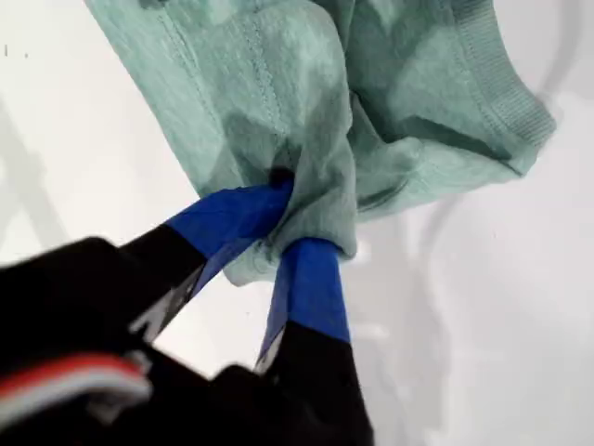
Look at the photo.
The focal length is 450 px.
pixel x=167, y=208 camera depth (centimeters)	32.4
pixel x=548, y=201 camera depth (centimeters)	21.0
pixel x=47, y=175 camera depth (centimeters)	35.9
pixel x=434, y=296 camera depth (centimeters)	25.0
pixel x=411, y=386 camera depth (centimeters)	28.0
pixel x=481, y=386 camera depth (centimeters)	26.0
